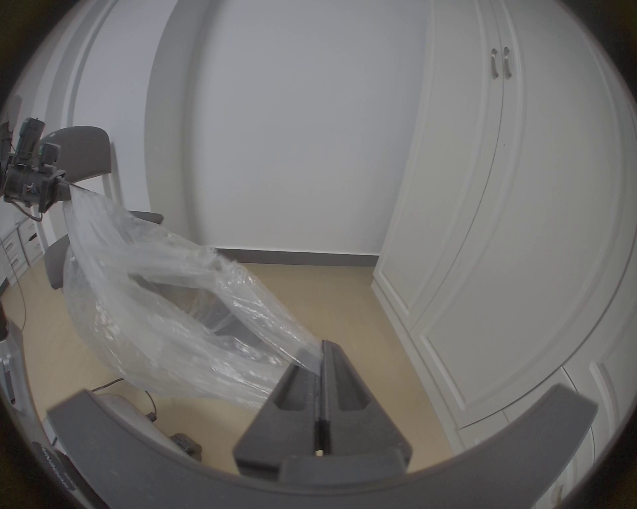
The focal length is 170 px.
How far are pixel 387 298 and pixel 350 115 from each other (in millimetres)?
913

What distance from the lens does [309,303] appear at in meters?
0.807

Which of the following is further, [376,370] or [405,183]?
[405,183]

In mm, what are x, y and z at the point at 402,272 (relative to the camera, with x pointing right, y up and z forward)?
(360, -72, 680)

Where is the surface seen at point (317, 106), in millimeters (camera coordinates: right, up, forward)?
(-6, 686, 635)

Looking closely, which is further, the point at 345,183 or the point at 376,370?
the point at 345,183

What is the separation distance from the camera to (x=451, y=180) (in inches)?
16.96

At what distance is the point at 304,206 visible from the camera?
89.1 cm

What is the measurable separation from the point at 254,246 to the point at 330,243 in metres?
0.454

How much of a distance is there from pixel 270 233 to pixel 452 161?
0.891m

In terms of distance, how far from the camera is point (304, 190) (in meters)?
0.844

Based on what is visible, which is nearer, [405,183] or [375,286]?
[405,183]

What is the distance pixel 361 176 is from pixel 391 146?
0.239m

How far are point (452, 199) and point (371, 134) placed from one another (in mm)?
548

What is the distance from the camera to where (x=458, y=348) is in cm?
37.7

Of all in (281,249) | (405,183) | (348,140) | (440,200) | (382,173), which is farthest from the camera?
(281,249)

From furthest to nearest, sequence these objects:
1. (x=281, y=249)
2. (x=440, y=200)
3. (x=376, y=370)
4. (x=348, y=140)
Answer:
(x=281, y=249) → (x=348, y=140) → (x=376, y=370) → (x=440, y=200)

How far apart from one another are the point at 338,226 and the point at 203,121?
89.8cm

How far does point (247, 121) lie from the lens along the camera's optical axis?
62.4 cm

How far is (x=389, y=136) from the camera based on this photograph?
2.430 ft

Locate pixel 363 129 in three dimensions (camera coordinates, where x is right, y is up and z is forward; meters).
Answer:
(0.226, 0.624, 0.716)

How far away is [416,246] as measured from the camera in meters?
0.607

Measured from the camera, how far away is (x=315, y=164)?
0.784 metres
